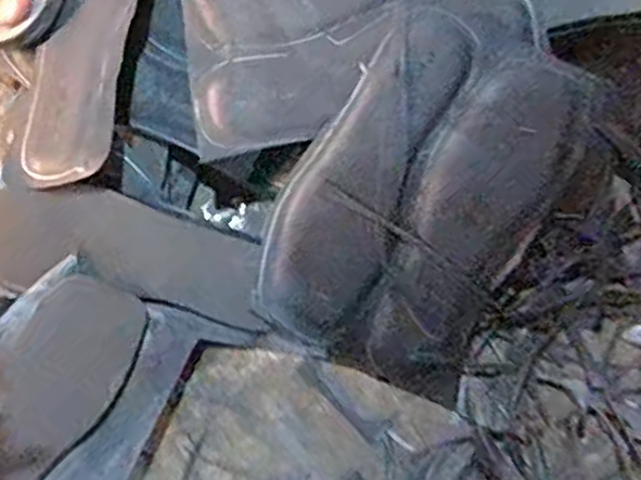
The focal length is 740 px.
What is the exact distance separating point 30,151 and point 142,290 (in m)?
0.147

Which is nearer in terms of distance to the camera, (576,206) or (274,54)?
(274,54)

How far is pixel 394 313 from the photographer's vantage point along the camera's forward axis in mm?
598

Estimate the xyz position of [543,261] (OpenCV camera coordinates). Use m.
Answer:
(0.184, 0.017, 0.625)

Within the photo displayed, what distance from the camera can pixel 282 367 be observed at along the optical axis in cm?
60.6

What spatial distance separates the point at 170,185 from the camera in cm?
61.5

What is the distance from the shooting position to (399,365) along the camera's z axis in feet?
1.984

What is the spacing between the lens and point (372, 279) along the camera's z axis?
0.592 metres

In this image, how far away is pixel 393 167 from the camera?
57.6cm

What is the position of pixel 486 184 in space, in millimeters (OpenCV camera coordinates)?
(133, -45, 603)

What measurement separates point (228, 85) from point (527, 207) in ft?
0.865

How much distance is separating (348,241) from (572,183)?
20.0 centimetres

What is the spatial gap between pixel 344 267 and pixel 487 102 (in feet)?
0.567

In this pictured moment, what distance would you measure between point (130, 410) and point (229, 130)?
0.233m

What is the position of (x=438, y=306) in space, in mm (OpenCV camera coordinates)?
(94, 52, 600)

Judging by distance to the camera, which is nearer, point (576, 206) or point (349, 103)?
point (349, 103)

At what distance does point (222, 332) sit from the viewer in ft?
1.961

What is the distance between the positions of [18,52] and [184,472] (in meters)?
0.388

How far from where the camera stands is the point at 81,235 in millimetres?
574

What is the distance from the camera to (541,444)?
0.590 metres
